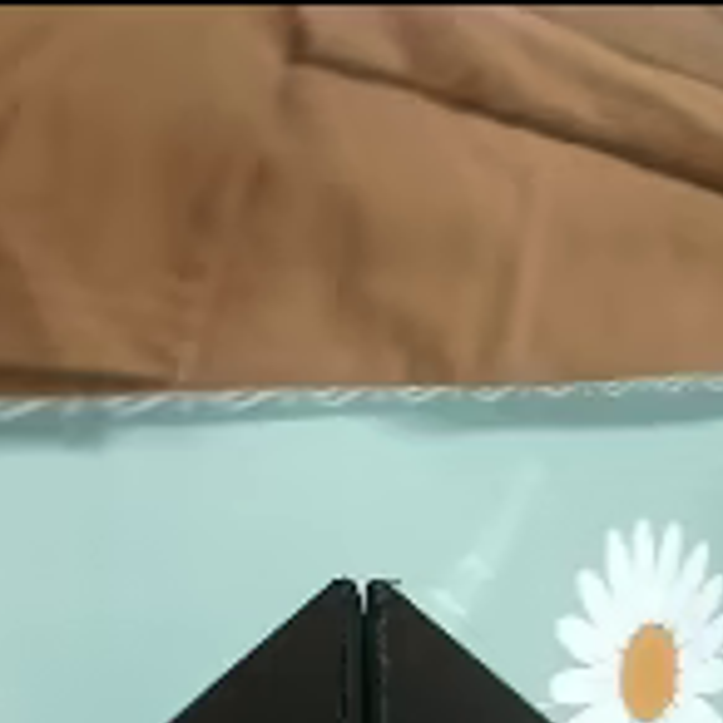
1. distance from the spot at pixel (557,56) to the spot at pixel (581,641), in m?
0.211m.
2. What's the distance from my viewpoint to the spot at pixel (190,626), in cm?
31.9cm.
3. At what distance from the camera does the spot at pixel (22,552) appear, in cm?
29.0cm.
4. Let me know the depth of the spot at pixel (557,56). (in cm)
43.3cm.
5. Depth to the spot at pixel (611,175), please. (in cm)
45.1cm.
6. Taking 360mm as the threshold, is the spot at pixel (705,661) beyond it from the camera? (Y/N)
Y.
